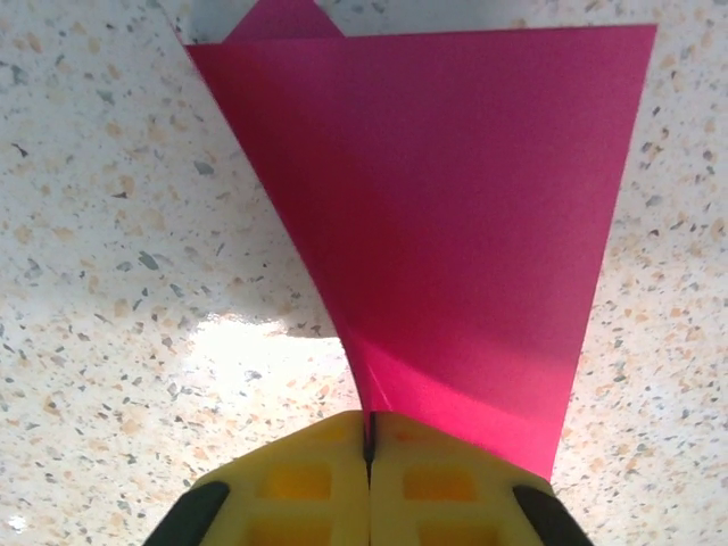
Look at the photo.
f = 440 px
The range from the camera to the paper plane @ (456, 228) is 4 in.
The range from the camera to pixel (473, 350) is 4 in.
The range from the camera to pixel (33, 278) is 4 in.
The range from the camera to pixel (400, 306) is 4 in.
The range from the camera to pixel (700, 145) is 4 in.
